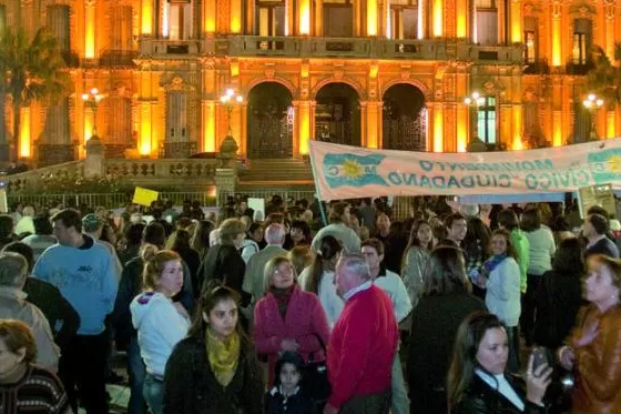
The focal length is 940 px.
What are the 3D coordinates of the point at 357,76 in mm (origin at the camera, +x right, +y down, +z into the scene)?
(2182, -6072, 43417)

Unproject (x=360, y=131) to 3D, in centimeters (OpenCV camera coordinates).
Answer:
(238, -355, 4418)

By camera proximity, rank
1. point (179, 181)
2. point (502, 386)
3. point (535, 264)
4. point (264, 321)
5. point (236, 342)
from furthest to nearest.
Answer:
point (179, 181)
point (535, 264)
point (264, 321)
point (236, 342)
point (502, 386)

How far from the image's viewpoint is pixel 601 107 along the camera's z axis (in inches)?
1910

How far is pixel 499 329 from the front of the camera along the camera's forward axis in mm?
5215

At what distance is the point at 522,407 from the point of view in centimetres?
520

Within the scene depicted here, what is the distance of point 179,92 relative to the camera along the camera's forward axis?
4415 centimetres

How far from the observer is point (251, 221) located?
16.6m

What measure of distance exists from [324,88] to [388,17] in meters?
5.25

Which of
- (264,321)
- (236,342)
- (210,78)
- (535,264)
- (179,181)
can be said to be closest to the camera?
(236,342)

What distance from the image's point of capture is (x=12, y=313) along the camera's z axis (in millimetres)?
6903

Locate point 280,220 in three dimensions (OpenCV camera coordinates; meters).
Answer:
(-0.39, 0.17, 12.40)

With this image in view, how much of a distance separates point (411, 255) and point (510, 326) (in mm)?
1611

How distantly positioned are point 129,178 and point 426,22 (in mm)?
16829

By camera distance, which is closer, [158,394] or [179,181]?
[158,394]

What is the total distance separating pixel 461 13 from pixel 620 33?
12013 millimetres

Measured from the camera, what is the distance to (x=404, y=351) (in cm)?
1343

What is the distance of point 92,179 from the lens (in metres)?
34.0

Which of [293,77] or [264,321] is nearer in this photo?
[264,321]

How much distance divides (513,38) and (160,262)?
4002cm

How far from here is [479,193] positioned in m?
14.1

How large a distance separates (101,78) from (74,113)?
2184 millimetres

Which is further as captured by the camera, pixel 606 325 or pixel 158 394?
pixel 158 394
